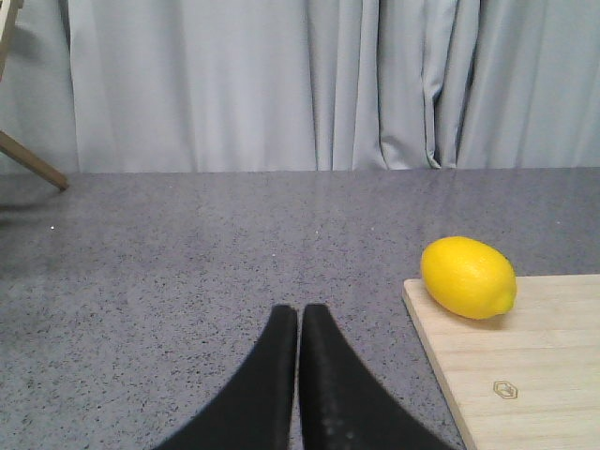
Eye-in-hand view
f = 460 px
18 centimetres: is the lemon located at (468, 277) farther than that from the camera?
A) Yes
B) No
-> A
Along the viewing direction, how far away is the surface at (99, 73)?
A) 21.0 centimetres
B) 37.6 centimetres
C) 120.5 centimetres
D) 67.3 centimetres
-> D
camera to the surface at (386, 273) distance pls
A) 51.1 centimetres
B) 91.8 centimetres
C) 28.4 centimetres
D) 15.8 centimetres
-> A
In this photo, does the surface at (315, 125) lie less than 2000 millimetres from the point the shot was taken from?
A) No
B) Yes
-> B
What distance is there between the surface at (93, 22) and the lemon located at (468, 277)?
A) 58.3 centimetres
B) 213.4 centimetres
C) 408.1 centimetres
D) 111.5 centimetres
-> A
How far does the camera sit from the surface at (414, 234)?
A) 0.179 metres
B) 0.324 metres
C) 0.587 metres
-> C
